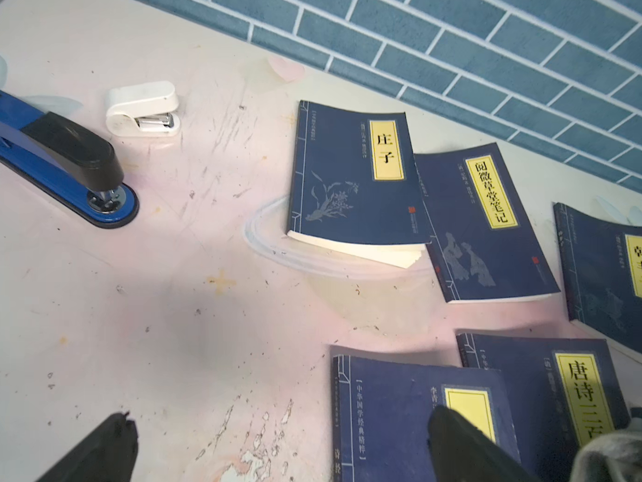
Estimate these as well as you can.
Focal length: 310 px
Q1. Operator question: how far should I jog the arm left/right and up/down to center on the small white stapler seen at (141,107)?
A1. Aiming the tool tip at the small white stapler seen at (141,107) without moving forward requires 12.4 cm left and 6.0 cm up.

Q2. Is the dark blue book seen at (484,250) less than 50 cm from where the fingers end? Yes or no?
A2. Yes.

Q3. how far ahead of the gripper tips is the small white stapler seen at (141,107) along its axis
A3. The forward offset of the small white stapler seen at (141,107) from the gripper's fingertips along the approach axis is 23.3 cm.

